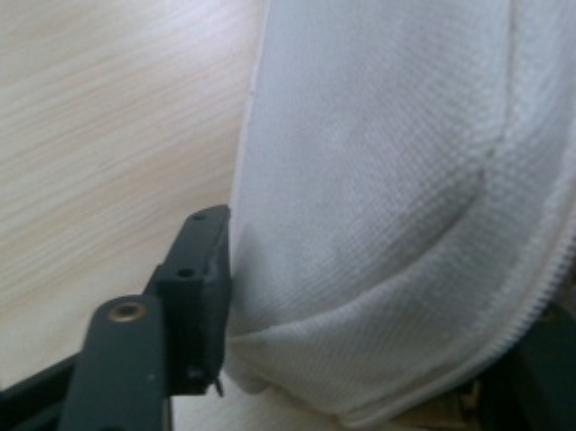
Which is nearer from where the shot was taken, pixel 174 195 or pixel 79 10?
pixel 174 195

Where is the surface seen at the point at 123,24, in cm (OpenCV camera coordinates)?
(-9.0, -10.4, 22.5)

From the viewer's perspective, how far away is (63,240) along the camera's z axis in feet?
0.53

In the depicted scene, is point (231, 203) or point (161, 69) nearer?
point (231, 203)

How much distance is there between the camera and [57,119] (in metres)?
0.19

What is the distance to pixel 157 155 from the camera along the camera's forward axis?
18.0 cm

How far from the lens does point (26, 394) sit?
62 millimetres

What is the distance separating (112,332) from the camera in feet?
0.21

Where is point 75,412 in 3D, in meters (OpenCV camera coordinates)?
(-0.026, 0.024, 0.051)

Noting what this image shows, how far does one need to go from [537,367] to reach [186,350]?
56 mm

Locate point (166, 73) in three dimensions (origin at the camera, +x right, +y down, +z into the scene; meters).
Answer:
(-0.060, -0.070, 0.205)

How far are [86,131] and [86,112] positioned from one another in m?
0.01

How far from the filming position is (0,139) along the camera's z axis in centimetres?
18.8

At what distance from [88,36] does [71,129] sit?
66mm

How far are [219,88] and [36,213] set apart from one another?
0.10 metres

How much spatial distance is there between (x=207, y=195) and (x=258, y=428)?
0.09 m

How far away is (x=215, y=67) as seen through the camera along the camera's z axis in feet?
0.67

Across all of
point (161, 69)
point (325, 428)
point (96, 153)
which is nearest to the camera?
point (325, 428)

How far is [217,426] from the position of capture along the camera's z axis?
0.418ft

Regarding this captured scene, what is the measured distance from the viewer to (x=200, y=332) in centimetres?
7.6

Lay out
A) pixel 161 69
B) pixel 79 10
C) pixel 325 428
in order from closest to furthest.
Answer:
pixel 325 428
pixel 161 69
pixel 79 10

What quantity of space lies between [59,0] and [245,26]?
0.382 ft

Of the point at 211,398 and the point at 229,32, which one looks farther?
the point at 229,32
